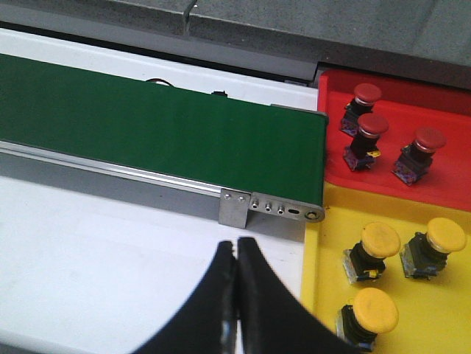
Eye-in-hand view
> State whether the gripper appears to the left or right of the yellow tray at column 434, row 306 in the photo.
Left
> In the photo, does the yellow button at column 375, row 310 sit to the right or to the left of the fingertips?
Right
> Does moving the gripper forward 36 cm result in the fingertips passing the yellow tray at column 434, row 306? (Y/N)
Y
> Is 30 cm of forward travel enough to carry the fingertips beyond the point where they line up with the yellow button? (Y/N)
Y
